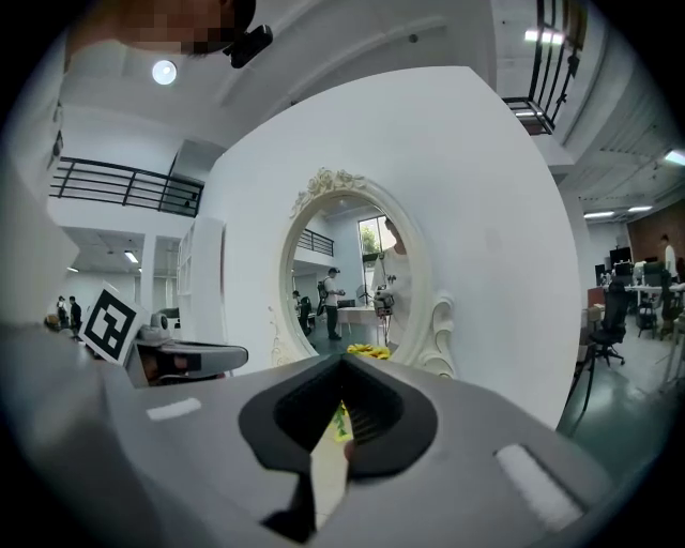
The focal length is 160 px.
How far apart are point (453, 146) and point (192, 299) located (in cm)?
167.4

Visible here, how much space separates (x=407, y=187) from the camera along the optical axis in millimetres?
393

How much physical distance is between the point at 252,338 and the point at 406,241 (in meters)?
0.912

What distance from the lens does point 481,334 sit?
288 mm

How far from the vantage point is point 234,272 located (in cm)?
100.4

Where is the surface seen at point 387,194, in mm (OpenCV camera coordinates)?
(119, -205, 385)

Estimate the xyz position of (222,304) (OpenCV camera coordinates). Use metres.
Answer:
(-1.011, 0.262, 1.164)

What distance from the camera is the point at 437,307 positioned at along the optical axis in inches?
12.44

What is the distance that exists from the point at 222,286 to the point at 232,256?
34.9cm

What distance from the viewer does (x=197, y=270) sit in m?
1.014

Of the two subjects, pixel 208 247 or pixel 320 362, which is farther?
pixel 208 247

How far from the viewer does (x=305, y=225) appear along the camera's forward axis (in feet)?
1.884

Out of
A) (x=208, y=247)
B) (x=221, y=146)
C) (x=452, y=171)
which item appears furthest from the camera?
(x=221, y=146)

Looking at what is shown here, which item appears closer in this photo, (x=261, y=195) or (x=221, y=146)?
(x=261, y=195)

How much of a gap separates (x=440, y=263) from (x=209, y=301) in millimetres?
1509

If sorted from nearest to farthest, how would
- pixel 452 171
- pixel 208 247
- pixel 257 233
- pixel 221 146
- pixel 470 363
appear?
pixel 470 363 < pixel 452 171 < pixel 257 233 < pixel 208 247 < pixel 221 146

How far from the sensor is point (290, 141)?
69.8 centimetres

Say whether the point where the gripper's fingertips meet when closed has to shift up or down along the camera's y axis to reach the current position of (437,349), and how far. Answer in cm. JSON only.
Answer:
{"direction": "down", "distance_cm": 12.0}

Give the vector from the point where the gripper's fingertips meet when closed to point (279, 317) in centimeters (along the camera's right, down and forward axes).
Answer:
(-22.5, 11.1, 46.3)

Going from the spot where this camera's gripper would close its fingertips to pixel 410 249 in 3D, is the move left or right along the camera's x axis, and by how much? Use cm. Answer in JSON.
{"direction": "right", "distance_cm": 16.7}

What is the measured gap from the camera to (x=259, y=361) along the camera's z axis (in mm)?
763

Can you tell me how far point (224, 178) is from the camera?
1.415 m

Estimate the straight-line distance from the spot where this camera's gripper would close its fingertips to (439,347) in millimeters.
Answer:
327

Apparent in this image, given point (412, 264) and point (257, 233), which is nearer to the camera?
point (412, 264)

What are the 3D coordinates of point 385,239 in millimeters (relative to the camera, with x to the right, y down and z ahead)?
(117, -92, 420)

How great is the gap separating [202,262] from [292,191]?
1.031 metres
